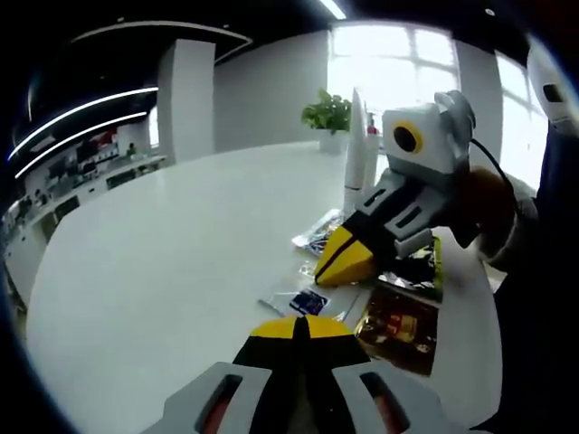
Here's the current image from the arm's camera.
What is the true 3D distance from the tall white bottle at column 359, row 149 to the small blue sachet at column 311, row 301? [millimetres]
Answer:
212 millimeters
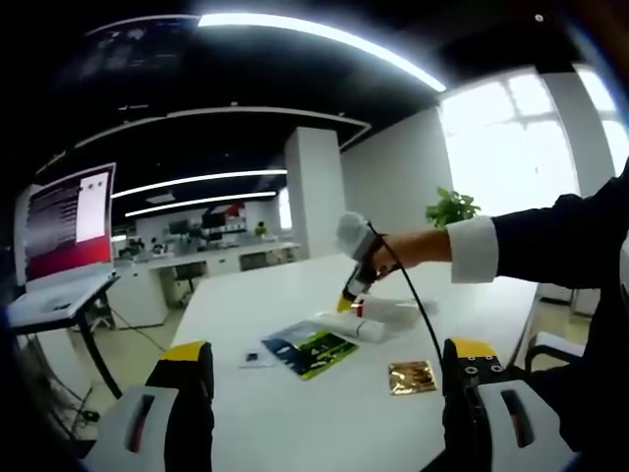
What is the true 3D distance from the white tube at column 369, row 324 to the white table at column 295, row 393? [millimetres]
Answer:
184 millimeters
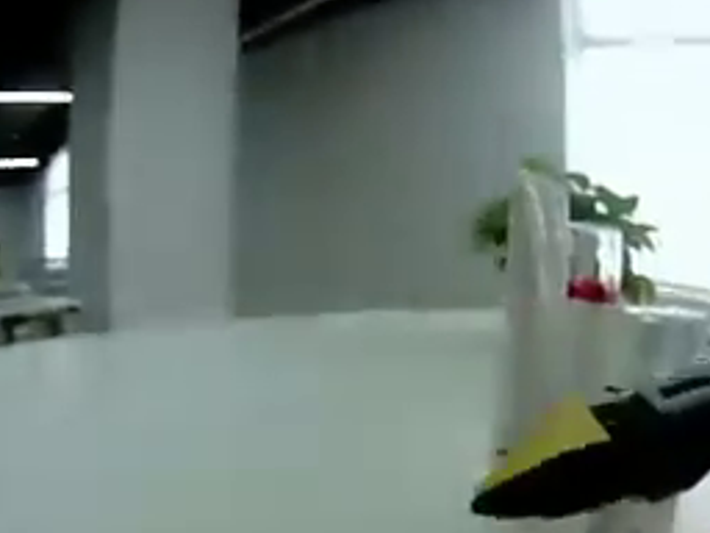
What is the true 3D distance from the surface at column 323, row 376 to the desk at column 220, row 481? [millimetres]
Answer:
337 millimeters
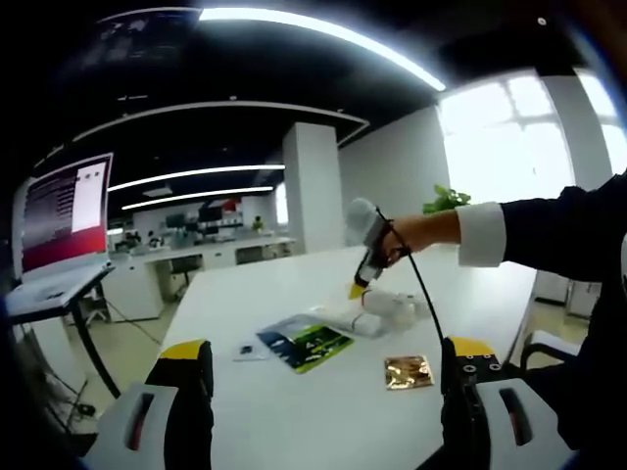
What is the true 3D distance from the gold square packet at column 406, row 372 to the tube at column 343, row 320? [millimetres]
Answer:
160 millimeters
